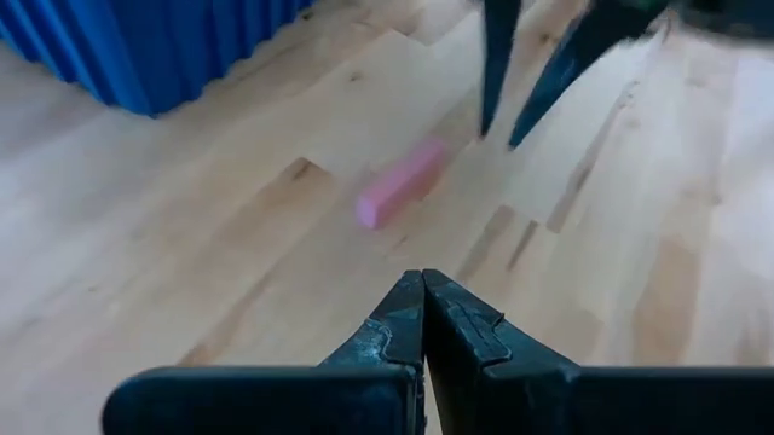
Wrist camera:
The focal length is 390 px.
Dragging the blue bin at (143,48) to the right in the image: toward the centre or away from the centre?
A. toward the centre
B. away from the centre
A. toward the centre
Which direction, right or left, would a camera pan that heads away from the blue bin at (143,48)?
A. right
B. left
A. right
